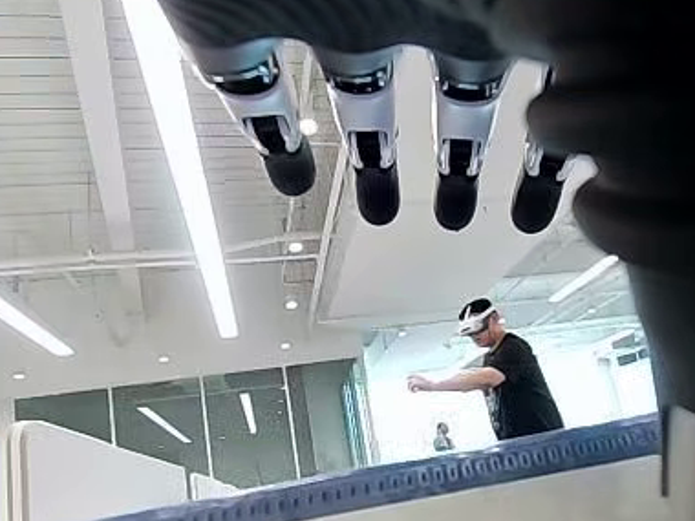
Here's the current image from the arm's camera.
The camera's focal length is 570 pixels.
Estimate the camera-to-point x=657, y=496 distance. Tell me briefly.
108 mm.
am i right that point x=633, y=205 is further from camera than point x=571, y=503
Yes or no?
no
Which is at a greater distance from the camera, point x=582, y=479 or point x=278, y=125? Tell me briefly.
Point x=278, y=125.
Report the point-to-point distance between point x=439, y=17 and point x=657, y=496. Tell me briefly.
About 100 mm.
